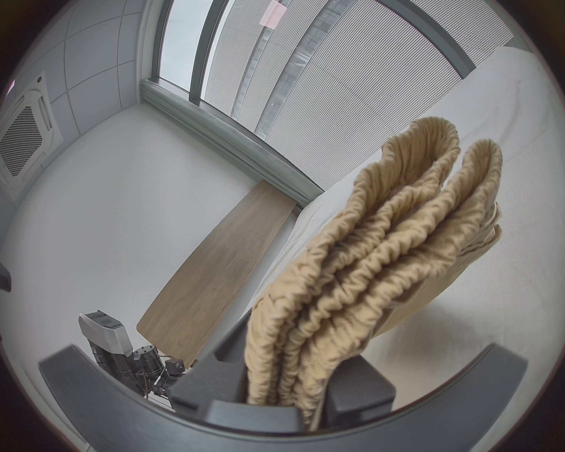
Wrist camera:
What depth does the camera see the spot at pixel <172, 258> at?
approx. 85.4 centimeters
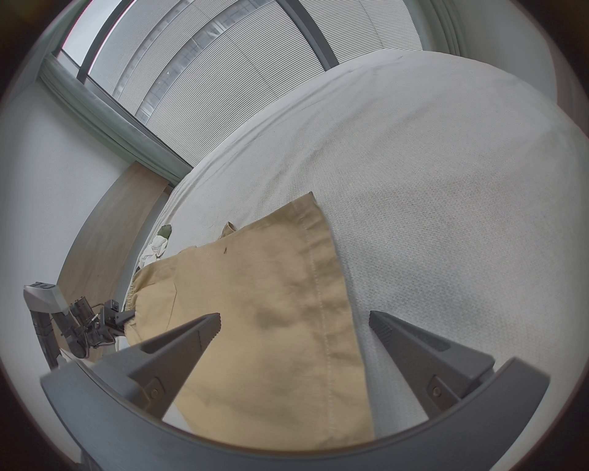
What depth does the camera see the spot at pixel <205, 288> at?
approx. 18.0 centimeters
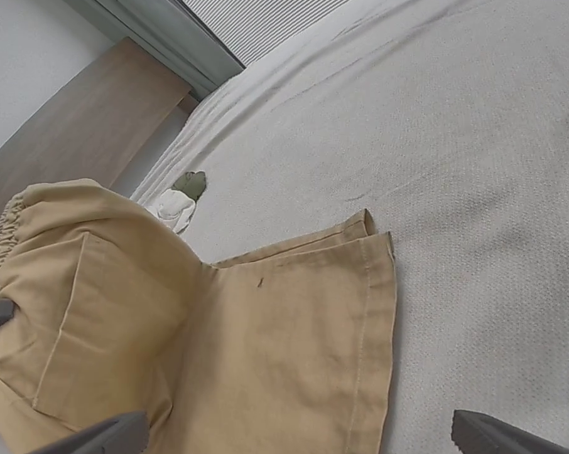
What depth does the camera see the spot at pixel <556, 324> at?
approx. 10.9 centimeters
